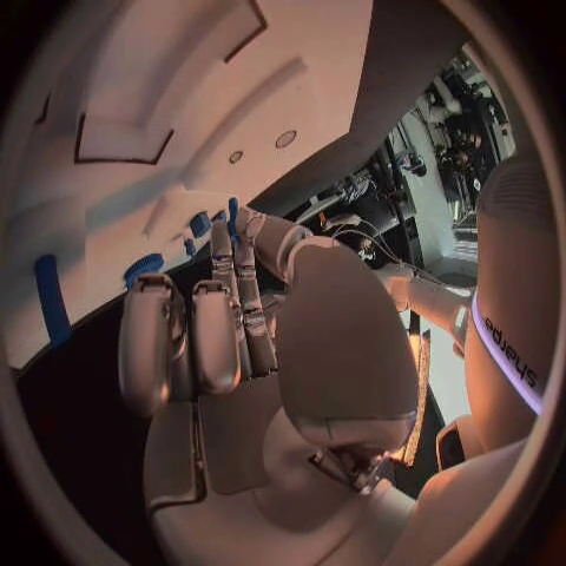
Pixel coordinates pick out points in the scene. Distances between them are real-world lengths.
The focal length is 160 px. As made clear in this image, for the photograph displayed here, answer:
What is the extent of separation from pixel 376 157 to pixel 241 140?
599mm

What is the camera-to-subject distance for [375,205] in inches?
47.23

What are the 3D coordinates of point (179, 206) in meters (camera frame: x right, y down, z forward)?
(-0.097, -0.059, 0.130)

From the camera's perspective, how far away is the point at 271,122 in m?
0.096

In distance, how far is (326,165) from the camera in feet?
0.971

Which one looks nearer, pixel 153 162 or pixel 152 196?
pixel 153 162

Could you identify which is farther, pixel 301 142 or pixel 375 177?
pixel 375 177

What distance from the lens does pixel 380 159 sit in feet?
1.463

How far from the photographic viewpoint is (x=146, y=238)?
0.439 ft

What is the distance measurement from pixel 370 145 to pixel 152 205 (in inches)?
17.27

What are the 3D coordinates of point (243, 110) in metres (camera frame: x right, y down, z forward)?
(-0.022, -0.085, 0.075)

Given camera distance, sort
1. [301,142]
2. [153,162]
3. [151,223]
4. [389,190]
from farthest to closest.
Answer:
[389,190], [301,142], [151,223], [153,162]

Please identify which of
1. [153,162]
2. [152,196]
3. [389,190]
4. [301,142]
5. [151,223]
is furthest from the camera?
[389,190]

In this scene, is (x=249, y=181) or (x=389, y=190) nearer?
(x=249, y=181)

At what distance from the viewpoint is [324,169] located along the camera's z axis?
31.6cm

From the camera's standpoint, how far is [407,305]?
0.413 m

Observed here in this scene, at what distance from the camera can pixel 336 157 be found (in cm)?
27.4

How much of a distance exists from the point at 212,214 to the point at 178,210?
0.059 m

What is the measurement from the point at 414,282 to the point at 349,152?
372 mm

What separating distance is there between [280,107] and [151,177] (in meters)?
0.096

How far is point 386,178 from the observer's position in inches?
18.54

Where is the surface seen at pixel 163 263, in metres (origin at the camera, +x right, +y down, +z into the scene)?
(-0.174, -0.022, 0.199)

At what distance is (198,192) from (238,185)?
0.177 ft
